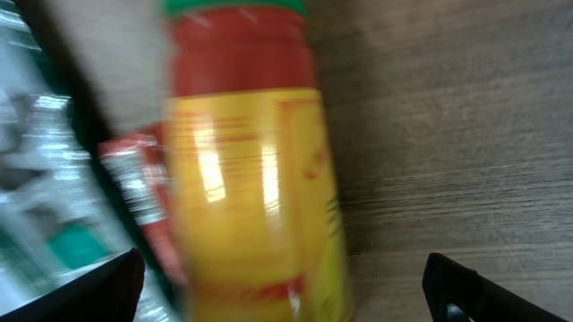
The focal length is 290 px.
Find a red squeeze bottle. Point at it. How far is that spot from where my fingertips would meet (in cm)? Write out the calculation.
Where the fingertips would meet: at (283, 266), depth: about 9.5 cm
Red squeeze bottle: at (257, 222), depth: about 7.4 cm
Forward = object depth - fingertip depth = 7.4 - 9.5 = -2.1 cm
Right of the fingertips: about -0.7 cm
Down from the fingertips: about -1.9 cm
Distance = sqrt(forward^2 + right^2 + down^2) = sqrt((-2.1)^2 + (-0.7)^2 + (-1.9)^2) = 2.9 cm
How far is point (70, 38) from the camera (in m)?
0.122
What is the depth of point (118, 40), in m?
0.119
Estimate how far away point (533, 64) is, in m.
0.092
